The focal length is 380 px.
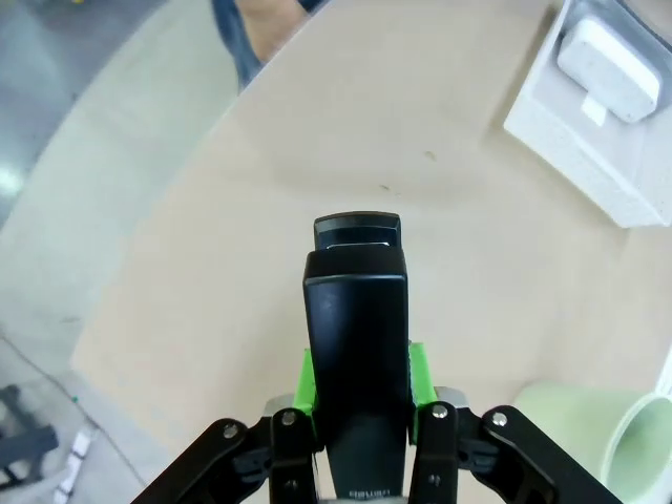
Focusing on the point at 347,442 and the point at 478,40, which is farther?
the point at 478,40

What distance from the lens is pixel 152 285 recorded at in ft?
1.078

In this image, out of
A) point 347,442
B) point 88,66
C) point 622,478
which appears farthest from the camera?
point 88,66

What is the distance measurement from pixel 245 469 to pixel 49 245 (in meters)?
1.564

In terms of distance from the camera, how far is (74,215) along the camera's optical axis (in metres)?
1.219

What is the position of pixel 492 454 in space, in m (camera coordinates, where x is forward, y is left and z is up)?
(0.090, -0.044, -0.055)

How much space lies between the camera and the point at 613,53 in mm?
305

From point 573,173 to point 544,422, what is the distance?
25.4 centimetres

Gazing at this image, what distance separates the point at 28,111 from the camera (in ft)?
4.083

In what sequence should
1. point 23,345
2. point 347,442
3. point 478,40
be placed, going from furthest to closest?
1. point 23,345
2. point 478,40
3. point 347,442

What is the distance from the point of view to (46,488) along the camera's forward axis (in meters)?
1.049

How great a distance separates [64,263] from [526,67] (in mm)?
1530

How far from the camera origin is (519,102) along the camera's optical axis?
0.308m

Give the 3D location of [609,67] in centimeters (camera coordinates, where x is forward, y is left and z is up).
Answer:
(31.9, -31.7, 22.1)

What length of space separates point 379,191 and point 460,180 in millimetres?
82

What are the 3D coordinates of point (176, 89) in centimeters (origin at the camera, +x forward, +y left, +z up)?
(128.9, 61.8, 65.4)

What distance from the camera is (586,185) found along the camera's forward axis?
1.131 feet

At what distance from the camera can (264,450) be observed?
0.097 m

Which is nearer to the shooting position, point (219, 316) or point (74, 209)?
point (219, 316)

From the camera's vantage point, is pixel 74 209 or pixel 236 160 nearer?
pixel 236 160

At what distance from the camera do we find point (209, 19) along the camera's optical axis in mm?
1332

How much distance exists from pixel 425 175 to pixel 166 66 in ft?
4.611

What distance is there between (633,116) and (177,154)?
1330mm
